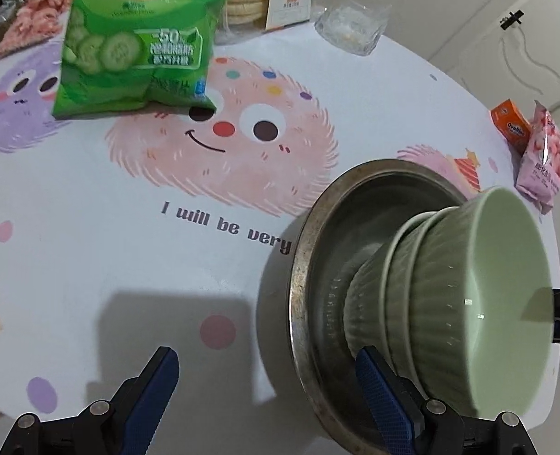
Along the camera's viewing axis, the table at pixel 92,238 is 15.7 centimetres out.
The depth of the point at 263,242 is 18.8 centimetres.
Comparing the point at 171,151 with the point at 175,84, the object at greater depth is the point at 171,151.
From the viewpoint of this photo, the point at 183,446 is 13.5 centimetres away.
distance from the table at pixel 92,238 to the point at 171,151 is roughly 8.1 centimetres
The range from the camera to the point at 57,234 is 15.0 centimetres.
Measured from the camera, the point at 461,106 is 34.4 centimetres away.
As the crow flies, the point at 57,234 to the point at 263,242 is 14.4 centimetres.
